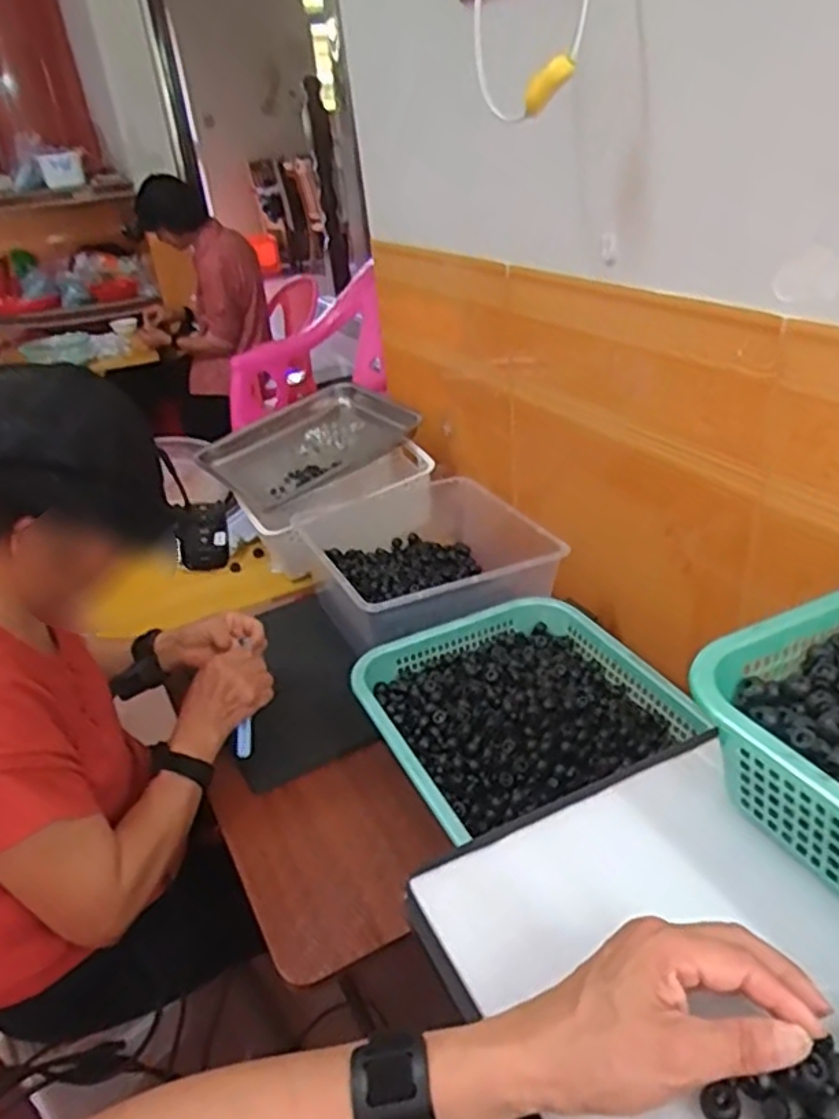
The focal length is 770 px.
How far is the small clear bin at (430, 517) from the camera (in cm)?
113.4
